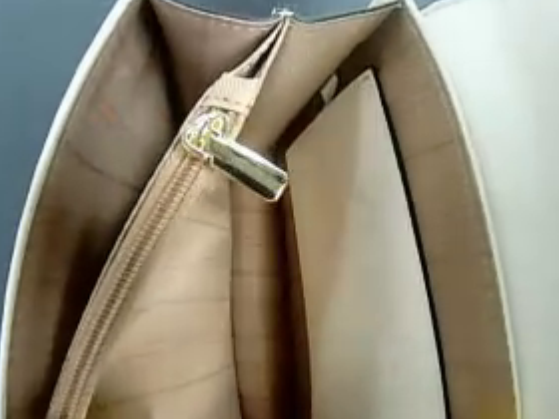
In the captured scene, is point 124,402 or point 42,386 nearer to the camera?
point 42,386

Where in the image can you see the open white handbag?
[170, 356]

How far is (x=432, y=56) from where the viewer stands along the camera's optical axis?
118 mm

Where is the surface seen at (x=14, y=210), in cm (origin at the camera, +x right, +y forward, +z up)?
(-11.2, 15.5, 0.4)

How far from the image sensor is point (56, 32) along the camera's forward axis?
0.175 meters

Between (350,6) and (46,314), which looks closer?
(46,314)

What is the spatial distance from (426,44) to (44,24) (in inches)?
6.85

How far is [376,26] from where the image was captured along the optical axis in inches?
5.17

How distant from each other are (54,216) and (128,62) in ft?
0.129

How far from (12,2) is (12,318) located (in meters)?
0.180

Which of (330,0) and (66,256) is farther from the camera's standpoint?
(330,0)

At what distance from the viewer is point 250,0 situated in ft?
0.757

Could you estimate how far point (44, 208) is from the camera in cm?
7.8

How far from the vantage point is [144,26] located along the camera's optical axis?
92 millimetres

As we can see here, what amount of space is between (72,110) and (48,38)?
0.438 feet

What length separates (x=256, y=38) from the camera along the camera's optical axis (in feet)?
0.327

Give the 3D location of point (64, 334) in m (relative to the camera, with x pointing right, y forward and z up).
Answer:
(-0.051, 0.086, -0.027)

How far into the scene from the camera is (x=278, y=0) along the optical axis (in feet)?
0.790
